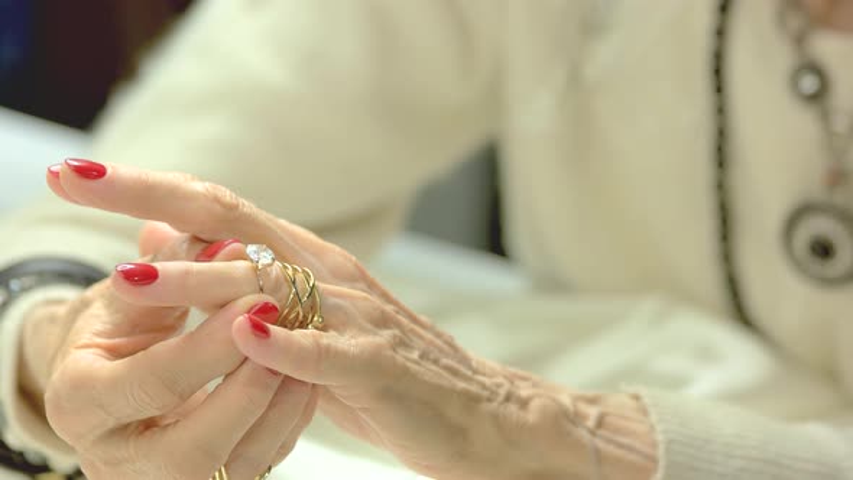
If you measured the gold ring at (301,300) with a tape, what would you get along its longest side?
Answer:
20 mm
